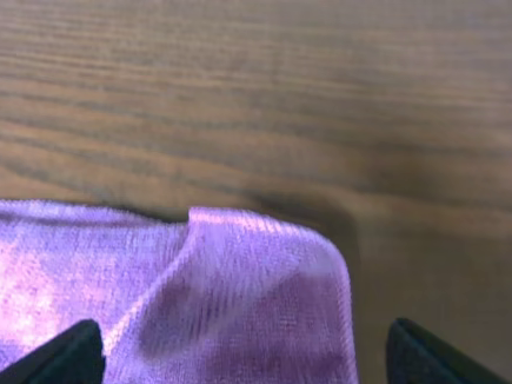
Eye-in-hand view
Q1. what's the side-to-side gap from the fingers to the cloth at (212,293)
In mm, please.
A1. Left by 11 mm

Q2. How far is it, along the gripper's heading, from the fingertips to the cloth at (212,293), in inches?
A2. 2.2 in

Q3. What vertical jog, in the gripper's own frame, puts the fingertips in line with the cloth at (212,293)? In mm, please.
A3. Down by 25 mm

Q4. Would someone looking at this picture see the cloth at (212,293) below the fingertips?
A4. No

